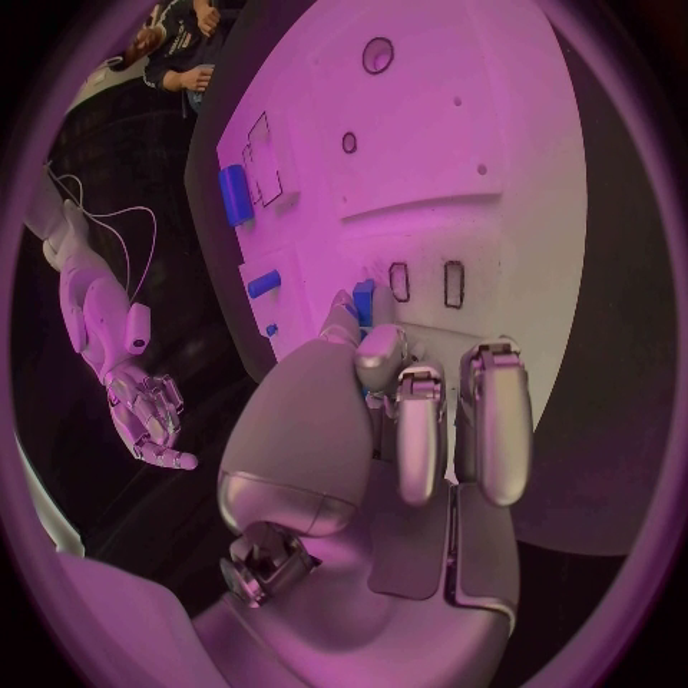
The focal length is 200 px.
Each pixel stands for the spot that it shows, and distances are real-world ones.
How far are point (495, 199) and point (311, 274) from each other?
0.171 m

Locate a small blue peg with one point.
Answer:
(361, 300)

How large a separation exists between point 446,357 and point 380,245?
85mm

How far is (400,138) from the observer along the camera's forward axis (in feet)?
0.290

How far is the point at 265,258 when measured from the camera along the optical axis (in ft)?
0.744

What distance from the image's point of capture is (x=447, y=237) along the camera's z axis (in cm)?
10.2

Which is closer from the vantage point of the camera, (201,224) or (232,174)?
(232,174)

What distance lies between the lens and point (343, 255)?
0.162 m

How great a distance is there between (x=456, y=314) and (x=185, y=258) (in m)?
1.046

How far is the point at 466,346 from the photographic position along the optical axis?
12.7 centimetres

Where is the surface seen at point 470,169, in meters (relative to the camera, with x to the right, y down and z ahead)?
(0.064, -0.074, 0.075)

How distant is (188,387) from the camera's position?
31.71 inches

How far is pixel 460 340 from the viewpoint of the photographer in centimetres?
12.9

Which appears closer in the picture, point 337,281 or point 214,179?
point 337,281

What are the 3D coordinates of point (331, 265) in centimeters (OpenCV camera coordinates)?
(-1.6, -5.9, 17.7)

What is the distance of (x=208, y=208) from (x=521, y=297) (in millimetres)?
510

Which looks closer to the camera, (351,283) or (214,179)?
(351,283)

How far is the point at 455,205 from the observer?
94 mm
